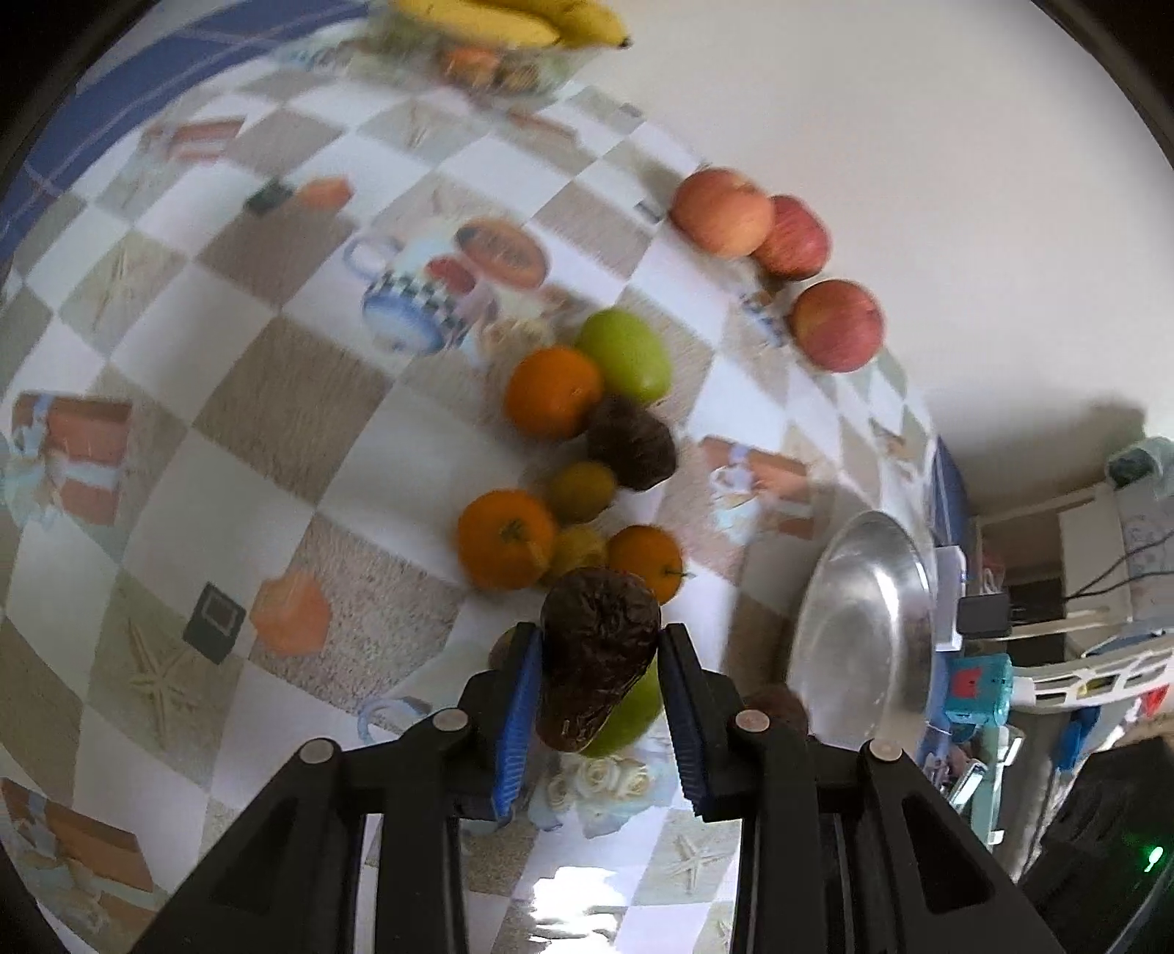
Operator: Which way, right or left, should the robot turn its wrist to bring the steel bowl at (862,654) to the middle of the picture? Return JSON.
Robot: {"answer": "right"}
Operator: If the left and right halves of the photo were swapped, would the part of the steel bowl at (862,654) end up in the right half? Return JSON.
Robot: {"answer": "no"}
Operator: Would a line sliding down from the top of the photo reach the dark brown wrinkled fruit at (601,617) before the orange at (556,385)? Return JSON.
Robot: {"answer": "no"}
